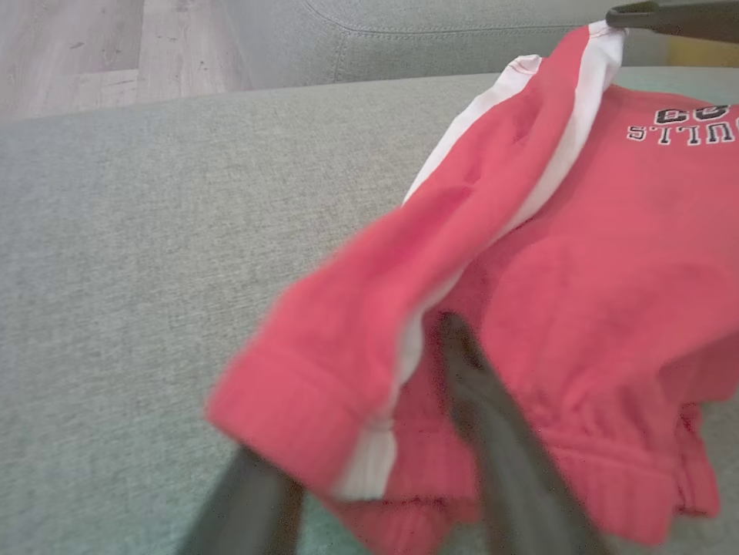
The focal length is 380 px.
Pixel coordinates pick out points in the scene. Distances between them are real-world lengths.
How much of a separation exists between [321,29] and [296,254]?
0.351 metres

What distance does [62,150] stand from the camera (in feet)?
0.613

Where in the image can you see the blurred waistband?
[311,393]

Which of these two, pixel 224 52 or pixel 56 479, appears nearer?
pixel 56 479

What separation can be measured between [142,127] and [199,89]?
78.6cm

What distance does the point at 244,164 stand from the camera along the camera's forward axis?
18.2cm

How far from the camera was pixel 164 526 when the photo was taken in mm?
94

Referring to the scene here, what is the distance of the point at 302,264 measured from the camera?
144mm

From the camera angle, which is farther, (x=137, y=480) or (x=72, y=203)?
(x=72, y=203)

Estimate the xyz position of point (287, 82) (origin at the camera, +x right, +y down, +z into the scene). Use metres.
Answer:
(-0.094, -0.224, 0.446)

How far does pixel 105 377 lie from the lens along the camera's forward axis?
11.6cm

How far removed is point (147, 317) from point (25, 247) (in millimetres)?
65

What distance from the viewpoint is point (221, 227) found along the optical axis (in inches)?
6.08

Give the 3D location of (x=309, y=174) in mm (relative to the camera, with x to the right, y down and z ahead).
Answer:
(-27, -47, 178)

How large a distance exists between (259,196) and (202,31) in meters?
1.123

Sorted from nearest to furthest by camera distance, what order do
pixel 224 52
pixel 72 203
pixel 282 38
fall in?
pixel 72 203, pixel 282 38, pixel 224 52

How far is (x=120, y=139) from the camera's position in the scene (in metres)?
0.194

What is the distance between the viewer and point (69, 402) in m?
0.111
